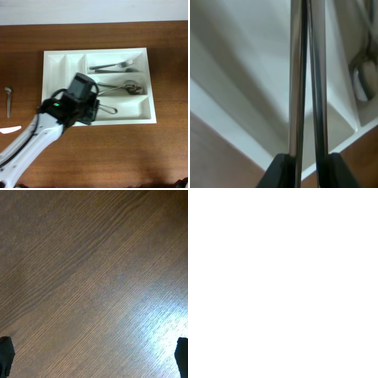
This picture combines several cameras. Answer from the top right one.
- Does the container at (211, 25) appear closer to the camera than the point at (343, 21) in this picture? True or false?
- true
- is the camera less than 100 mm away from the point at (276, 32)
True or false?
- false
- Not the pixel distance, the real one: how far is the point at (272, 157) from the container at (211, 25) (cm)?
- 13 cm or so.
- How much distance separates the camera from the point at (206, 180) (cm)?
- About 31 cm from the camera.
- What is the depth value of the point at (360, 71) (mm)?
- Roughly 286 mm from the viewpoint.
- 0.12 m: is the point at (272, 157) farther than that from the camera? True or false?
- true
